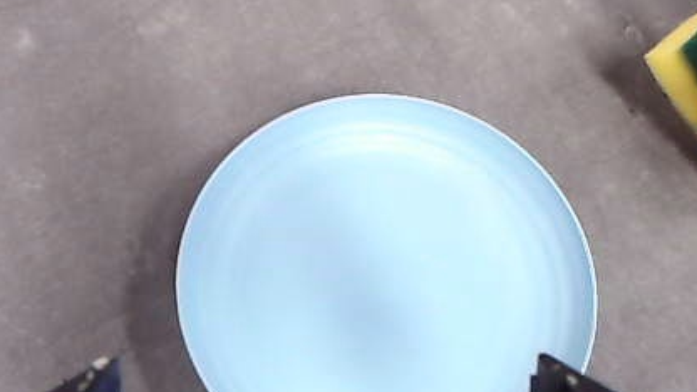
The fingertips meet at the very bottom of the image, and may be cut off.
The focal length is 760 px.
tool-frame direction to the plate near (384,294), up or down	down
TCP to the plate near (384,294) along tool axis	23 cm
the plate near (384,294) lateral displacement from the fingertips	3 cm to the right
